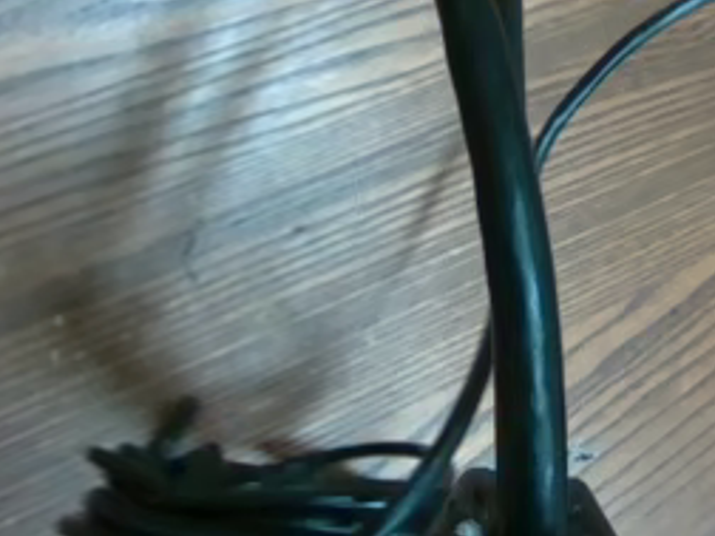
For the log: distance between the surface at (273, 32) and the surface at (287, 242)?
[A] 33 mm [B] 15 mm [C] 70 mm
[C] 70 mm
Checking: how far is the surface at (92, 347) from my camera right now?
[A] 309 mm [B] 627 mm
[A] 309 mm
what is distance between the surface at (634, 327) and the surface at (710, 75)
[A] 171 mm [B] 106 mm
[B] 106 mm
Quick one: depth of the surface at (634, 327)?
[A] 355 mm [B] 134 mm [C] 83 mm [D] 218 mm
[A] 355 mm
